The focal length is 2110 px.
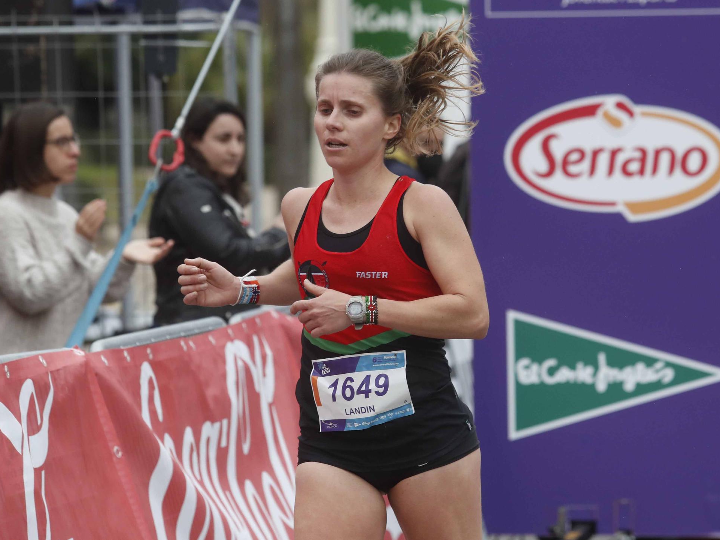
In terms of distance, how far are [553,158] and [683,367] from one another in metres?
1.12

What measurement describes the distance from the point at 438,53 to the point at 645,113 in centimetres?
321

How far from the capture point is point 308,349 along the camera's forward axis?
20.3 ft

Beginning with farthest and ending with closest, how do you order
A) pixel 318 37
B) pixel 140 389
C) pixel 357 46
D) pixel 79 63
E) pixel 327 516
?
1. pixel 318 37
2. pixel 357 46
3. pixel 79 63
4. pixel 140 389
5. pixel 327 516

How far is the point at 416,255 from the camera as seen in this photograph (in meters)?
5.86

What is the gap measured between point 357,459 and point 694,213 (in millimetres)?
4075

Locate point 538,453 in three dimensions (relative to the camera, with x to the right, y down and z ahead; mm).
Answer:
(832, 853, 9834)

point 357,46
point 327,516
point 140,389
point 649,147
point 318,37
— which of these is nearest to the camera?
point 327,516

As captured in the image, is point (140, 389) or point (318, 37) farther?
point (318, 37)

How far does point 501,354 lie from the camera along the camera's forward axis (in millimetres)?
9780

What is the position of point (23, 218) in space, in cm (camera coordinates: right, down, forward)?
(-155, -24, 976)

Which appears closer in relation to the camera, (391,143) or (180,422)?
(391,143)

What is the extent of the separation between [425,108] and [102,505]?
1552 mm

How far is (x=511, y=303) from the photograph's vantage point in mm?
9701

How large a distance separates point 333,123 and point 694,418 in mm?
4232

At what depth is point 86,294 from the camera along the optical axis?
33.1 feet

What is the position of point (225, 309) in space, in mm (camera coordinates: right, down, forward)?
(-694, 203, 10947)

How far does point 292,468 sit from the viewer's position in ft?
31.0

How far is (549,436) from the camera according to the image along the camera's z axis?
32.1 feet

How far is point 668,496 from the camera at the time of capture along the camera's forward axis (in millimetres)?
9669

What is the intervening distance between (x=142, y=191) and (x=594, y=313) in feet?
15.5

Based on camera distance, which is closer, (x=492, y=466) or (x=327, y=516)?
(x=327, y=516)

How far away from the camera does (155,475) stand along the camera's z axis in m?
7.03
